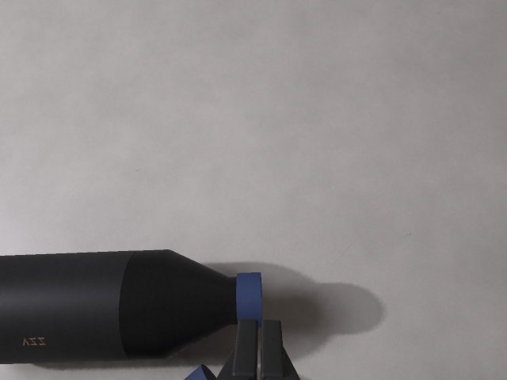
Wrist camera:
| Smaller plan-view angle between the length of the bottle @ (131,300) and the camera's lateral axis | 2 degrees |
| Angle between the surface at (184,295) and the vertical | 64 degrees |
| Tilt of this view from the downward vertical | 21 degrees |
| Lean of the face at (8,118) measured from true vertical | 90 degrees |
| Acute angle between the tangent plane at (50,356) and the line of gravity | 26 degrees |
